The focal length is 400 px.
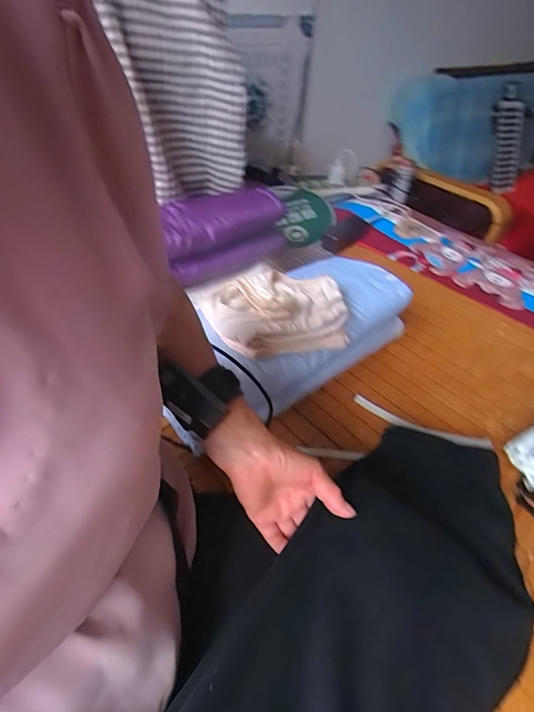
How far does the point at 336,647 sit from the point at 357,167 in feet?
4.266

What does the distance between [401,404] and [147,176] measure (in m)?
0.588

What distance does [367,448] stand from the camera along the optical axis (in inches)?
24.60

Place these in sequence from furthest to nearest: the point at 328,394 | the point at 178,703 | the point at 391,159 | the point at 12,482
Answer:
the point at 391,159 → the point at 328,394 → the point at 178,703 → the point at 12,482

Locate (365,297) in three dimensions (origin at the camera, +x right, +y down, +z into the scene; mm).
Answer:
(173, -104, 711)

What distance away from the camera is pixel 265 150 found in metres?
1.477

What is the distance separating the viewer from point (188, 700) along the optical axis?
0.884ft

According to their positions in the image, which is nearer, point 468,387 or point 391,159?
point 468,387

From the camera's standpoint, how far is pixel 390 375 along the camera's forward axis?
0.754 m

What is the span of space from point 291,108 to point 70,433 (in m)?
1.639

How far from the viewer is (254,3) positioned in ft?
4.520

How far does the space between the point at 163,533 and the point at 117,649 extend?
0.076m

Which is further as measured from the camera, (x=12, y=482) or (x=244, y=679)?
(x=244, y=679)

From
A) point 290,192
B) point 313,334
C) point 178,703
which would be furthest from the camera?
point 290,192

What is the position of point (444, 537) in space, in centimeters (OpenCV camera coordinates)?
(18.6, 19.0, 42.4)

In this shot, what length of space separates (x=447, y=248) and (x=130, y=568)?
1073 mm

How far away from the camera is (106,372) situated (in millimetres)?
204

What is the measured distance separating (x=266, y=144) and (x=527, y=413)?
1262 millimetres

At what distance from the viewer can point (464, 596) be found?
38.1 centimetres

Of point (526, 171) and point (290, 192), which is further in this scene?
point (526, 171)

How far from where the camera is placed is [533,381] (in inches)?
29.57

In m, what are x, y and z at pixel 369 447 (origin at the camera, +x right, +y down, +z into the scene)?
(0.159, 0.142, 0.625)

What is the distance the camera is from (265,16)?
137.4 cm
